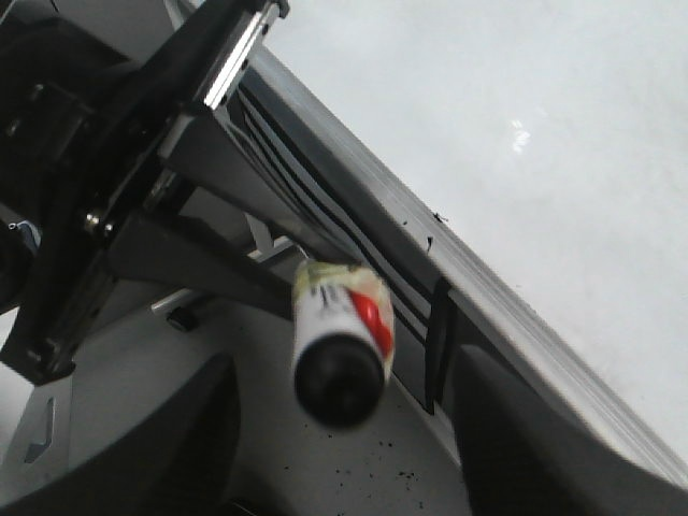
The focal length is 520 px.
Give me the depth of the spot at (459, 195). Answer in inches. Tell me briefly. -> The range from the camera to the spot at (459, 195) is 10.9 inches.
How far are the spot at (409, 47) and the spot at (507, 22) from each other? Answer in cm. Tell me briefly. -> Measured point to point, the spot at (409, 47) and the spot at (507, 22) are 6.0 centimeters apart.
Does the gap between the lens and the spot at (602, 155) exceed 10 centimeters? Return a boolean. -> true
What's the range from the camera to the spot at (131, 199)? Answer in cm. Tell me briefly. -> Relative to the camera, the spot at (131, 199) sits at a depth of 16.9 centimeters.
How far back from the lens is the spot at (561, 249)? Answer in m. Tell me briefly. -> The range from the camera to the spot at (561, 249) is 0.240 meters.
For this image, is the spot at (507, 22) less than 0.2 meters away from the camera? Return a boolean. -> false
